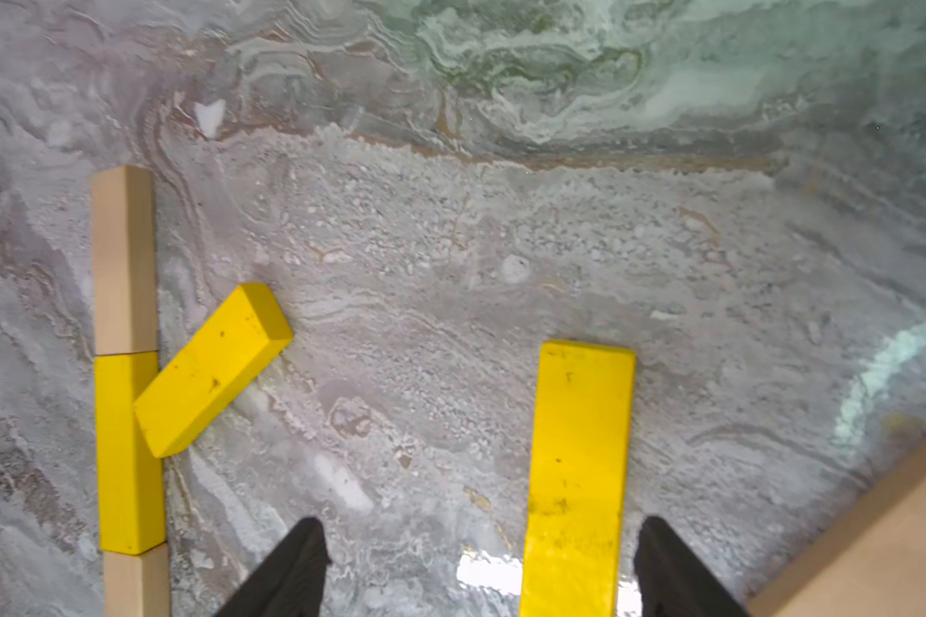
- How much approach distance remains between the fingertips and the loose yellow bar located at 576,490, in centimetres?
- 4.4 cm
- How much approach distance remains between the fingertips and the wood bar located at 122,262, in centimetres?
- 15.1 cm
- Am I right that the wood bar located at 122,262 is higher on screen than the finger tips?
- yes
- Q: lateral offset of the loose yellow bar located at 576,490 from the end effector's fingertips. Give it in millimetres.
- right: 32 mm
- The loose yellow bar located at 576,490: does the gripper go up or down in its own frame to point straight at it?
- down
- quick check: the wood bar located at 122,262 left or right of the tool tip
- left
